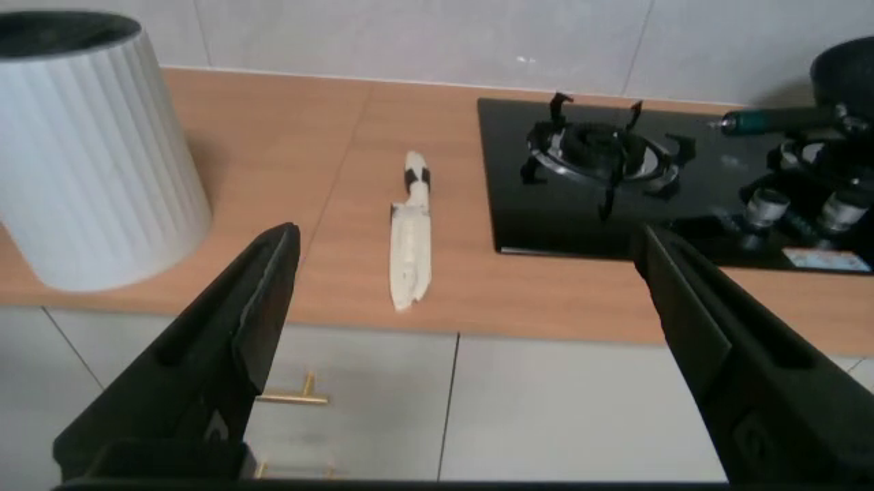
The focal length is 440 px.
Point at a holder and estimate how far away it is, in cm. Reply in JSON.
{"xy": [94, 156], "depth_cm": 33.4}
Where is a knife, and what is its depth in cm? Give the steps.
Position in the image: (414, 228)
Edge pixels: (391, 231), (430, 231)
Size in pixels = 430 - 391 = 39 px
Physical size ≈ 4.2 cm
Distance from the camera = focal length × physical size / size in pixels = 440 × 4.2 / 39 = 47.4 cm
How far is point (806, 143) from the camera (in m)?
0.64
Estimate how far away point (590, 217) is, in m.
0.54
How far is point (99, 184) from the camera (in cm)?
34.4
